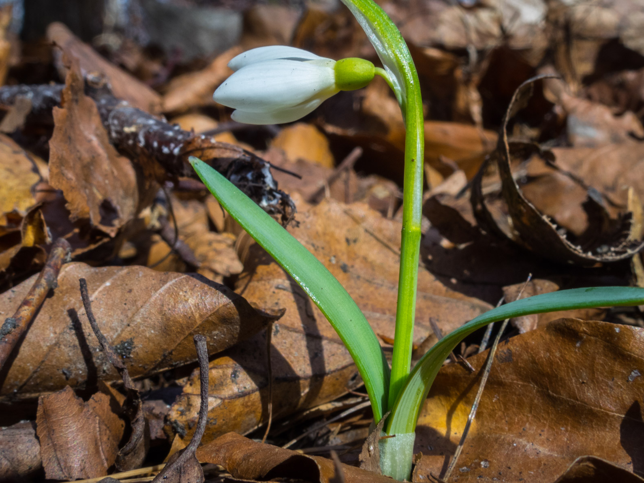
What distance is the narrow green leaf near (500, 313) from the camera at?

Approx. 3.4 inches.

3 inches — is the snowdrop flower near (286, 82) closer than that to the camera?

No.

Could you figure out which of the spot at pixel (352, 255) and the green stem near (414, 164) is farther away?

The spot at pixel (352, 255).

